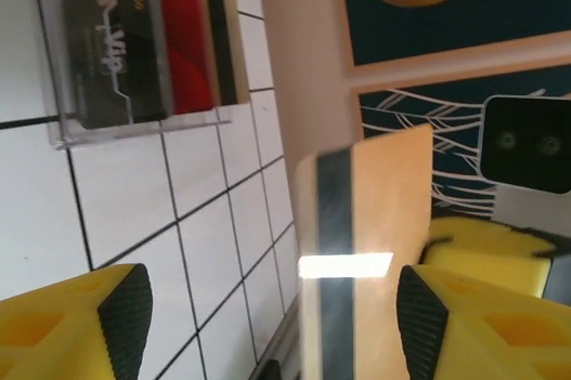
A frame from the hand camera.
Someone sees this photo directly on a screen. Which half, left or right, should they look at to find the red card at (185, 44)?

left

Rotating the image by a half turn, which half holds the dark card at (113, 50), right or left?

right

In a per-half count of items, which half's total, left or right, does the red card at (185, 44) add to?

left

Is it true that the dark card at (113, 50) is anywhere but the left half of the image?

no

